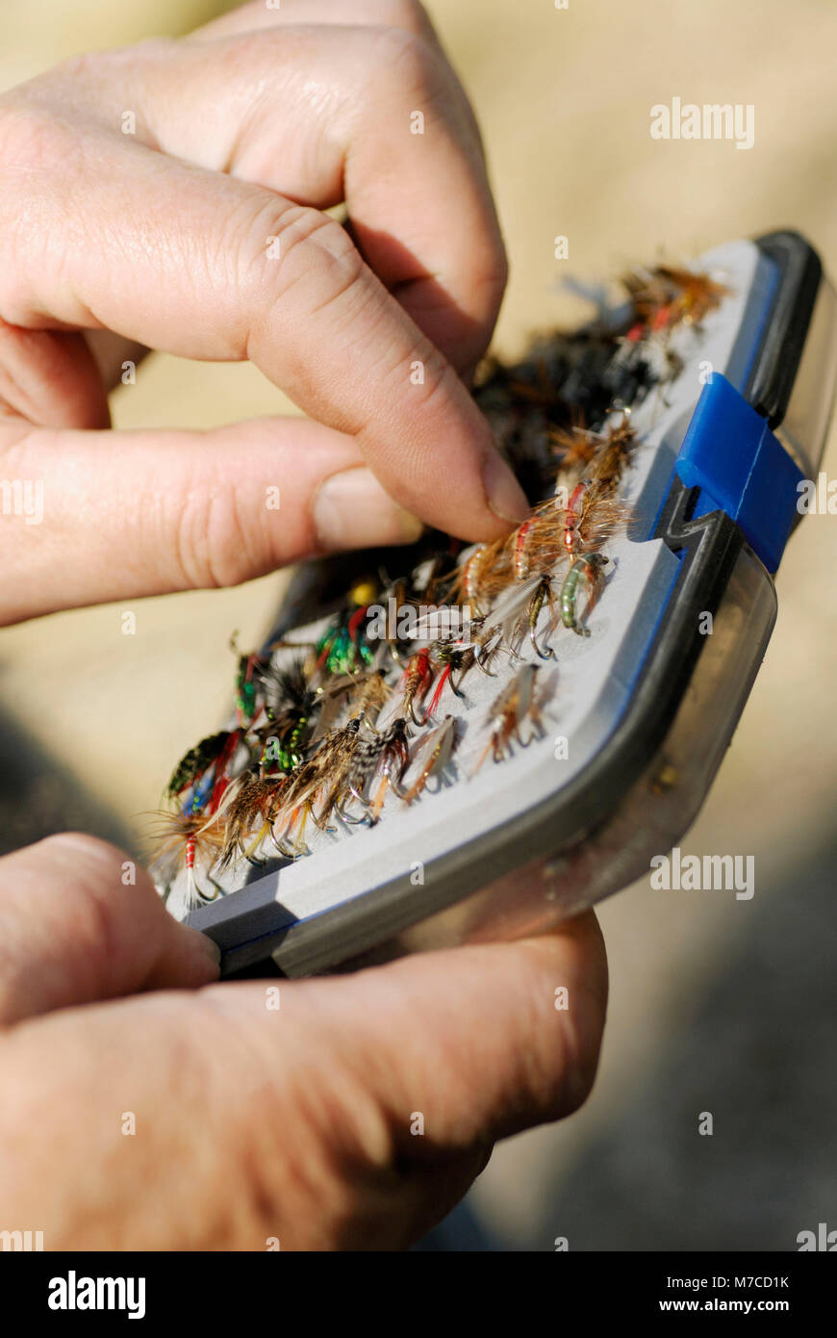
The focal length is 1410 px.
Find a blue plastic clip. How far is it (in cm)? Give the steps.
Position in the image: (741, 469)
Opposite edges: (703, 387), (778, 563)
Size in pixels = √((778 − 703)² + (563 − 387)²) = 191 px
True size ≈ 2.9 cm
Depth = focal length × true size ÷ size in pixels = 1410 × 2.9 ÷ 191 = 21.4 cm
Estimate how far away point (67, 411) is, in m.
0.267
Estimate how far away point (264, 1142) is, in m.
0.170
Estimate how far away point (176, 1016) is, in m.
0.172
